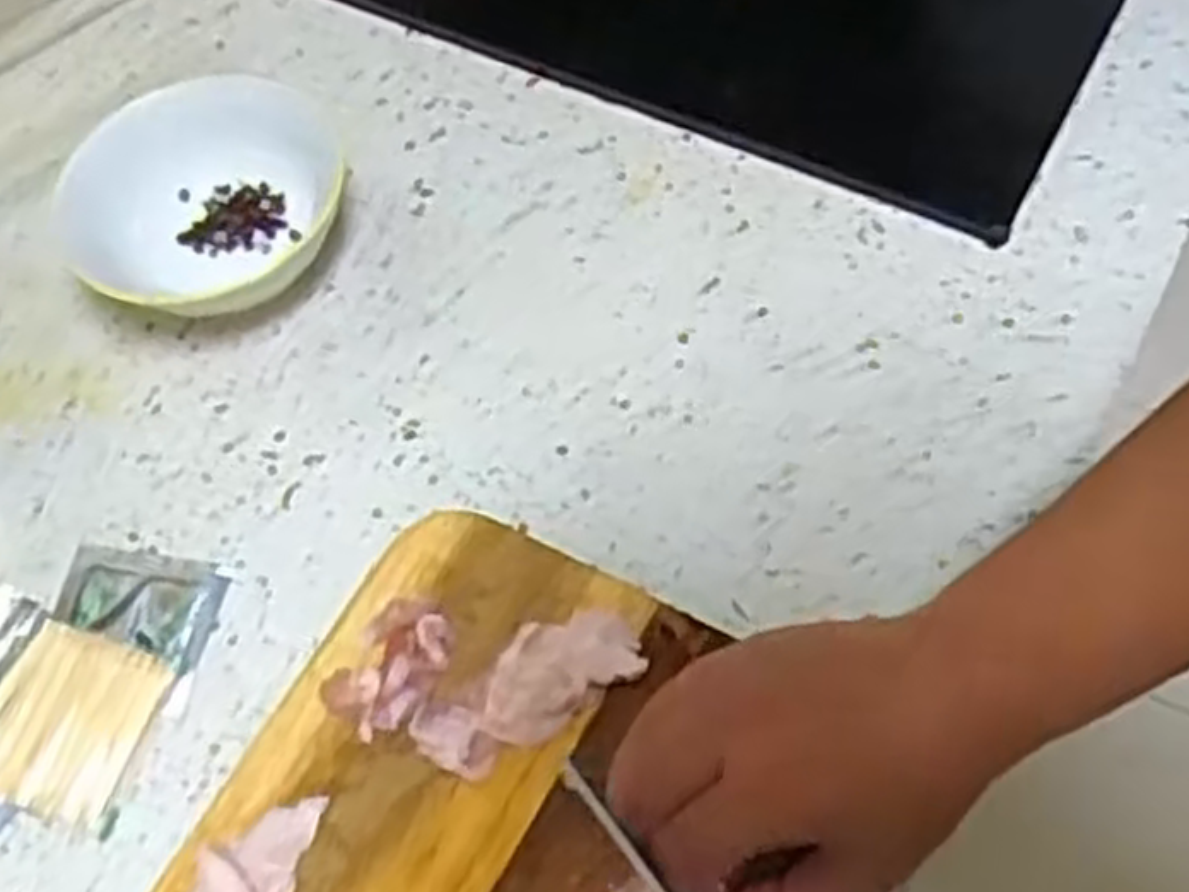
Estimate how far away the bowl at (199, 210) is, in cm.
58.2
